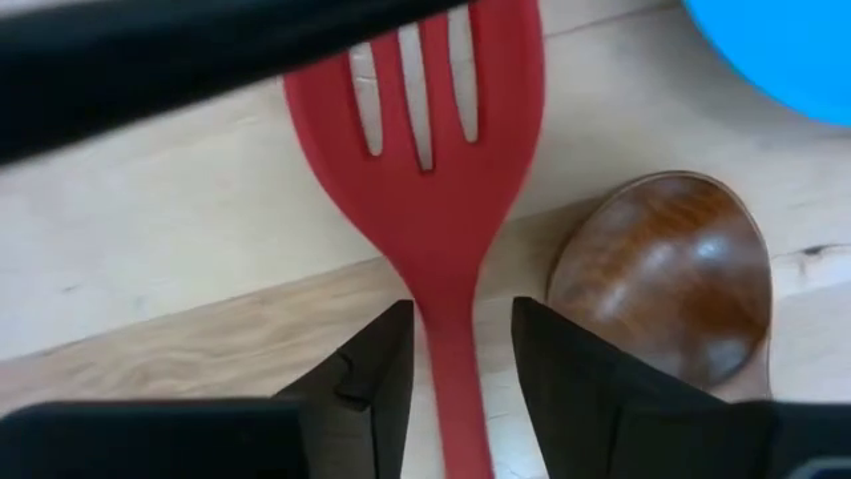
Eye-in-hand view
Relative to where the gripper currently aims, the wooden spoon at pixel column 665, row 272 lies 51 millimetres right and 10 millimetres up.
Lining up the fingers on the red slotted turner at pixel column 426, row 178 means moving them 11 millimetres left and 34 millimetres up.
